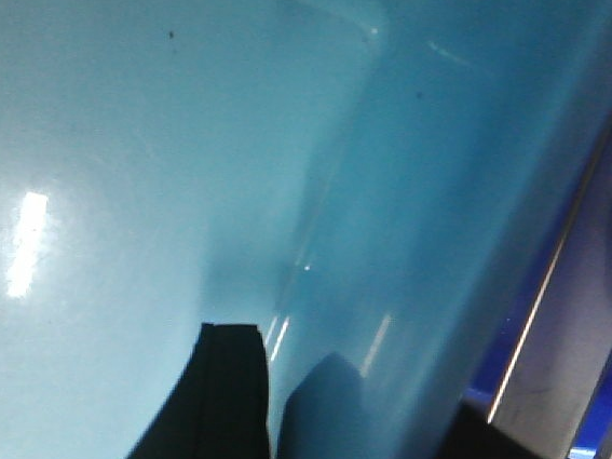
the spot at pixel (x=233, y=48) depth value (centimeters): 12
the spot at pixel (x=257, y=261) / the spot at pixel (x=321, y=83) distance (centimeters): 5
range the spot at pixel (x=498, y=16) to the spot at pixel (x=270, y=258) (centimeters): 8
